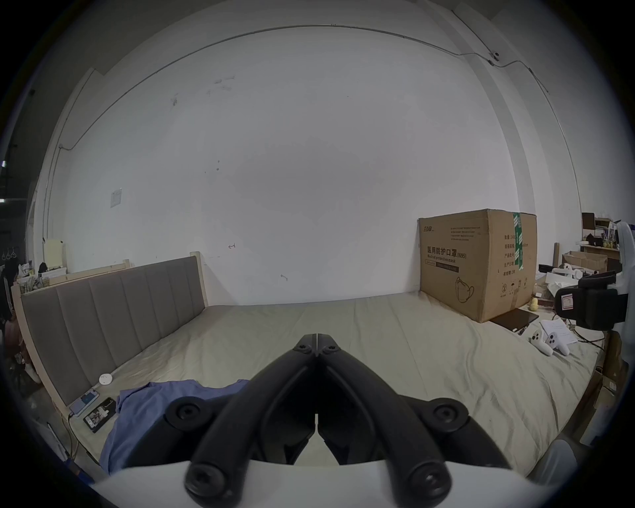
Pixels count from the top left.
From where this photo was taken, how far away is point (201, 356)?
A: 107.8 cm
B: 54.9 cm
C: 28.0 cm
B
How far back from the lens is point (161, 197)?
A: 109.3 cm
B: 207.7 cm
A
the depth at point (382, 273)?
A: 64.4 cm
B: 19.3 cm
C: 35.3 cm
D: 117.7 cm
D
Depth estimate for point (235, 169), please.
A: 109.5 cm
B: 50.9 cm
A
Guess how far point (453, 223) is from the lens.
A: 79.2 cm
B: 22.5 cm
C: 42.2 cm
A
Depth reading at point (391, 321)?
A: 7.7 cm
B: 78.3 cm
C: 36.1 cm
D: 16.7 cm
B
